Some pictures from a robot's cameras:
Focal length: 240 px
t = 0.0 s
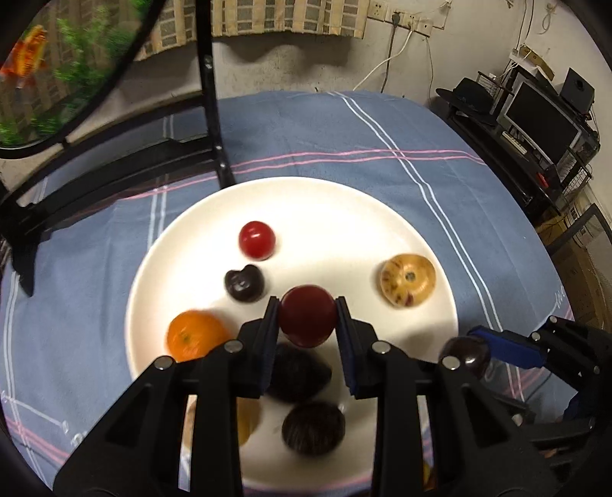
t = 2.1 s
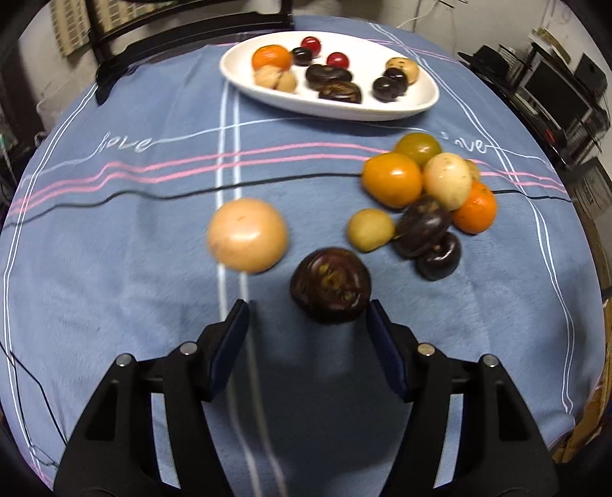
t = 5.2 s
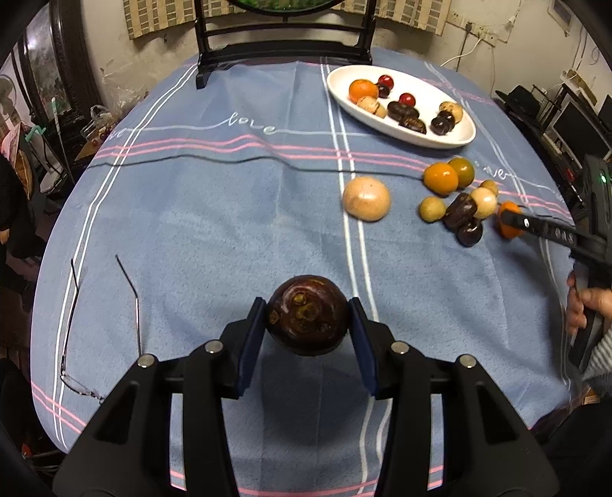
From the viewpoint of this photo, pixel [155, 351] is 0.145 m away.
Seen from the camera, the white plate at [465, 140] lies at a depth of 0.266 m.
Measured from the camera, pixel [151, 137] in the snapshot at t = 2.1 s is 0.175 m away.
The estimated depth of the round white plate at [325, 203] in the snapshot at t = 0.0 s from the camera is 0.217 m.
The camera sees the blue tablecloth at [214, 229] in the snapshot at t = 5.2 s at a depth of 0.200 m.
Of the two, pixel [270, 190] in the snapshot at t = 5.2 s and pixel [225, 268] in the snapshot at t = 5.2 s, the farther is pixel [270, 190] in the snapshot at t = 5.2 s.
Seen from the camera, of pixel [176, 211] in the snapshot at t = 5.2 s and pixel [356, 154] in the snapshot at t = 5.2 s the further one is pixel [356, 154] in the snapshot at t = 5.2 s.
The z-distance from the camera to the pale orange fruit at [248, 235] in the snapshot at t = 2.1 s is 0.117 m.
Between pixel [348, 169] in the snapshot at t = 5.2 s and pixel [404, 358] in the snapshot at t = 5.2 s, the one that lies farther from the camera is pixel [348, 169] in the snapshot at t = 5.2 s.
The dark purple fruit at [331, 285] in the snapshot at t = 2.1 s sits 0.113 m from the camera.
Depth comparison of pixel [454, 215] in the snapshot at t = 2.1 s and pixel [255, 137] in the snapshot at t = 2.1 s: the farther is pixel [255, 137] in the snapshot at t = 2.1 s.
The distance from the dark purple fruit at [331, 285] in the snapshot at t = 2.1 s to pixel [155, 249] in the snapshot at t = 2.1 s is 0.113 m.
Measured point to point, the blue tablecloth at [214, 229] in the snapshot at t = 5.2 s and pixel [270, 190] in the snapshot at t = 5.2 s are 0.066 m apart.
